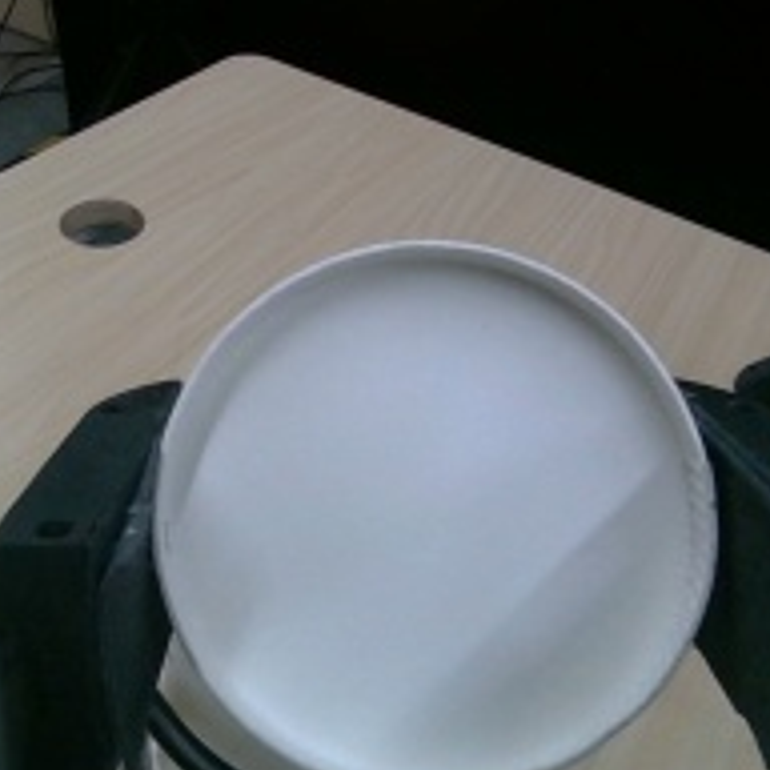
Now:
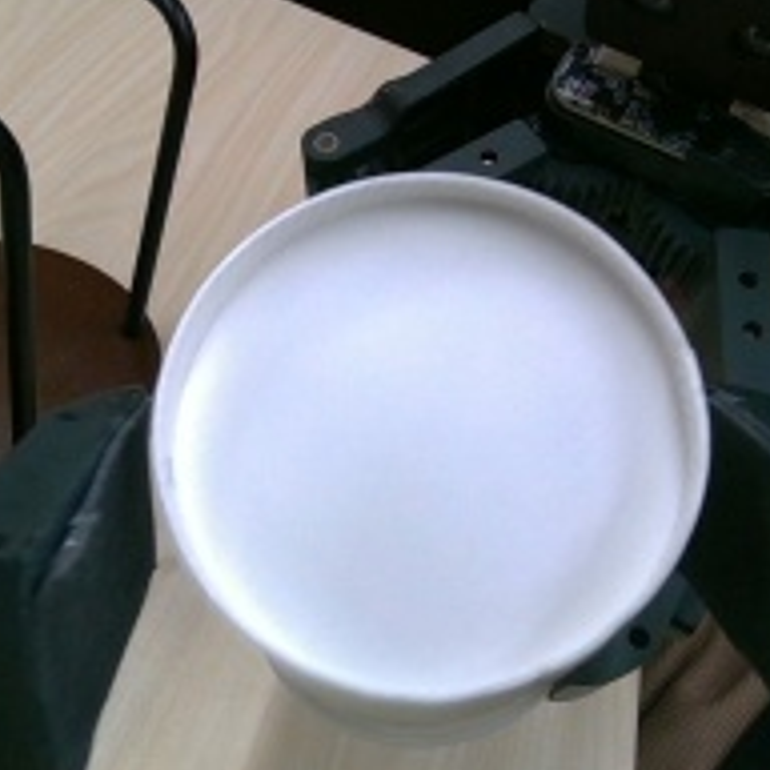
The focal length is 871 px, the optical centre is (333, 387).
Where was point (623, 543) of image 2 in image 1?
moved
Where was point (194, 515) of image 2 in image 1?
moved
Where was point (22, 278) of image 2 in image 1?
hidden
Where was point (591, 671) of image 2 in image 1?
moved
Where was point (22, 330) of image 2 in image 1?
hidden
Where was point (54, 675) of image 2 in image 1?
on the gripper
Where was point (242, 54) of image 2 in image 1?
[612, 269]
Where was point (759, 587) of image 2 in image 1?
on the gripper
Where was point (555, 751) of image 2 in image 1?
out of view
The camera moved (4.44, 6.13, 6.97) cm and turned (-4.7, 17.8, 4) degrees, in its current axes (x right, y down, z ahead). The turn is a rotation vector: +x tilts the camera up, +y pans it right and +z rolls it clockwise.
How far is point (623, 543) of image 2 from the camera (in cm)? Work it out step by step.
Same point in image 1: it moved, so can't triangulate
Depth by eye ≈ 8.0 cm
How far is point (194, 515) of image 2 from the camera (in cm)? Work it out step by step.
Same point in image 1: it moved, so can't triangulate
Depth by eye ≈ 8.6 cm
